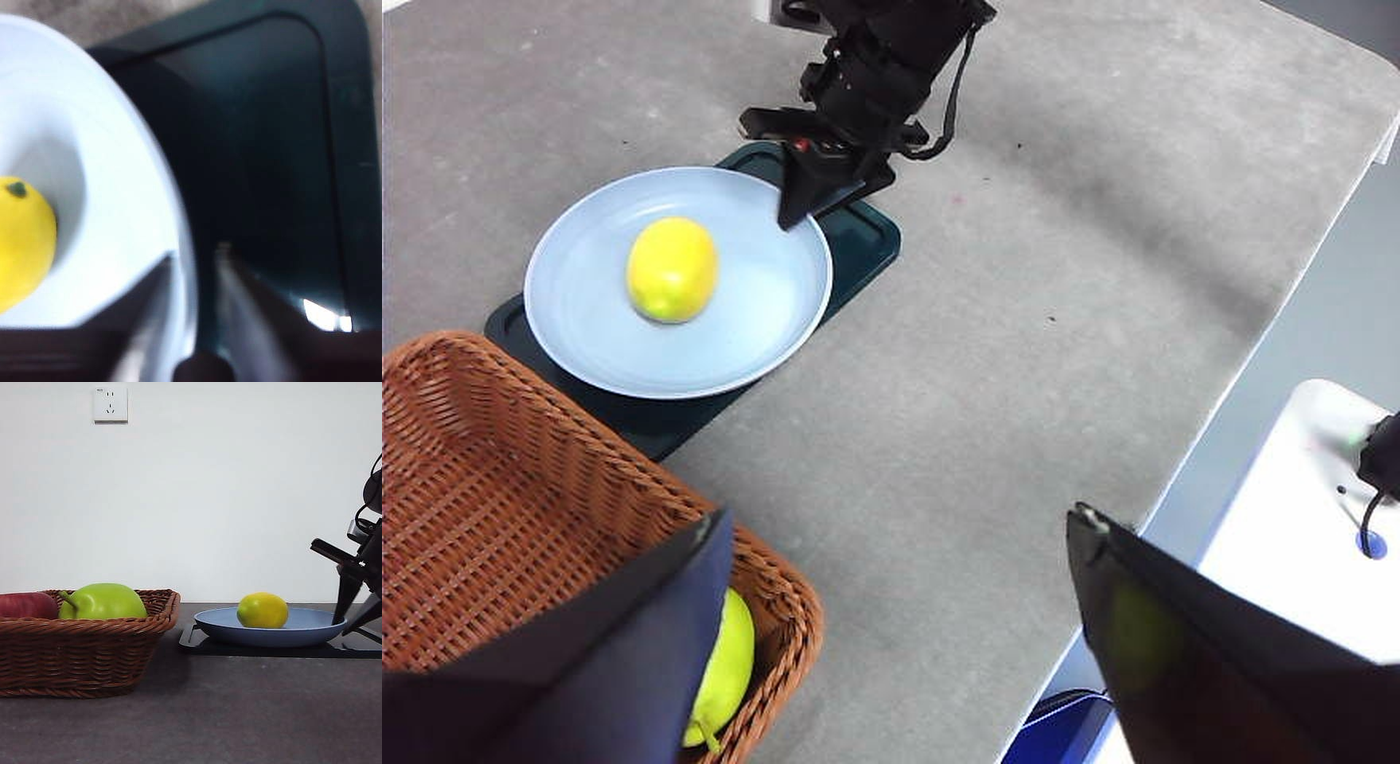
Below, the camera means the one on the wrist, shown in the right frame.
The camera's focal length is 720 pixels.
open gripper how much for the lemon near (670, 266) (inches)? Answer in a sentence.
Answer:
To grasp the lemon near (670, 266), the gripper must open about 2.3 inches.
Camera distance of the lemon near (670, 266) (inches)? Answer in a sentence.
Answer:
From the look of it, the lemon near (670, 266) is 18.6 inches from the camera.
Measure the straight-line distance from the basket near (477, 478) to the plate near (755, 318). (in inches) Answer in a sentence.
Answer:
The basket near (477, 478) and the plate near (755, 318) are 7.7 inches apart.
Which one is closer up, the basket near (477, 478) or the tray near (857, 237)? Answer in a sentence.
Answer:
Between the basket near (477, 478) and the tray near (857, 237), the one closer to the camera is the basket.
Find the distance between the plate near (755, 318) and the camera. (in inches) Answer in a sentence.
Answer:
The plate near (755, 318) has a depth from the camera of 20.1 inches.
